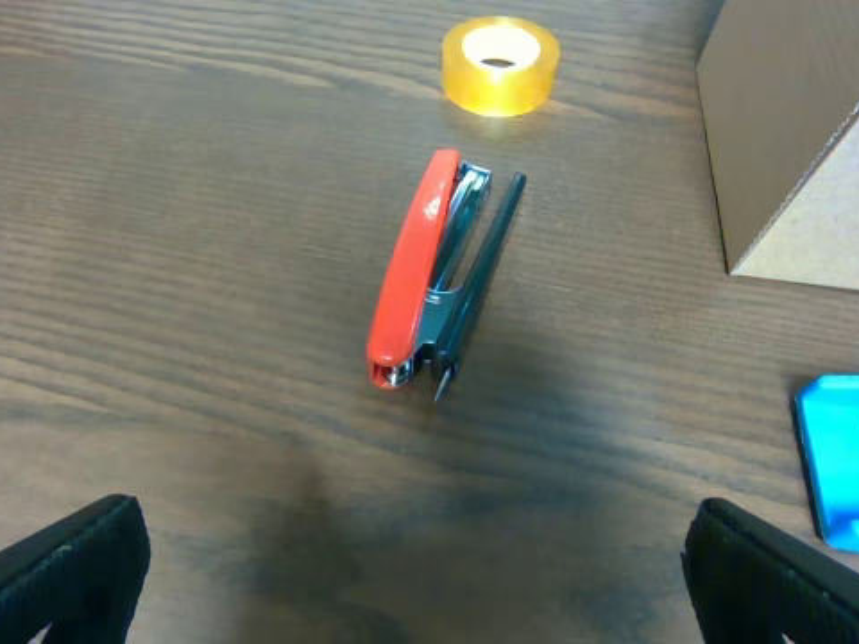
Operator: How far forward, along the gripper's axis, is the yellow tape roll from the tips of the jaws?
Robot: About 241 millimeters
Operator: How far do I shift left or right to line up with the yellow tape roll?
Robot: 43 millimeters to the right
Operator: In the end effector frame, what up/down move lines me up with the yellow tape roll?
Robot: 67 millimeters up
